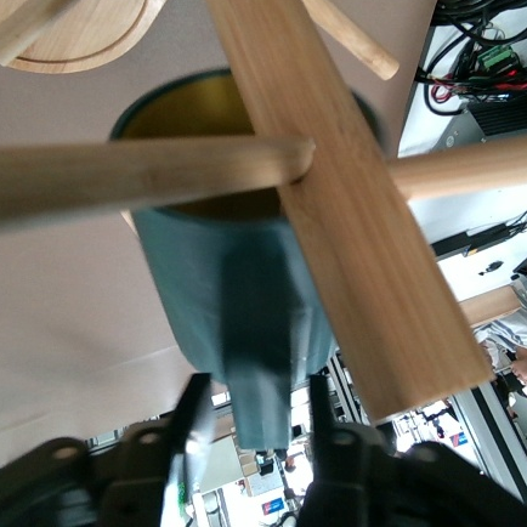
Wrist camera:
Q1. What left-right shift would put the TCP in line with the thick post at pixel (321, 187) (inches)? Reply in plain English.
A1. To line the gripper up with the thick post at pixel (321, 187), it needs to move 0.7in to the right.

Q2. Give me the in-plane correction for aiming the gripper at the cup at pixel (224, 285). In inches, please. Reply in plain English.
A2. In the plane at right angles to the fingers, the tool must move to align with the cup at pixel (224, 285) by 0.2in to the left and 2.2in up.

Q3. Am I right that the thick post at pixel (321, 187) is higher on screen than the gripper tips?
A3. Yes.

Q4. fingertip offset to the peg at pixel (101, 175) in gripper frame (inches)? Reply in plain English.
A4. The fingertips will meet the peg at pixel (101, 175) after a gripper-frame move of 0.6in to the left, 3.1in up and 3.7in back.

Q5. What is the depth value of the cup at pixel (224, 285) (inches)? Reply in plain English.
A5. The depth of the cup at pixel (224, 285) is 4.4in.

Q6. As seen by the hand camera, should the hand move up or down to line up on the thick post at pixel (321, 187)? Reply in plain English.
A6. Judging by the wrist camera, the tool tip reaches alignment with the thick post at pixel (321, 187) by moving up.

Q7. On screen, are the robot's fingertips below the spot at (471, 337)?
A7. Yes.

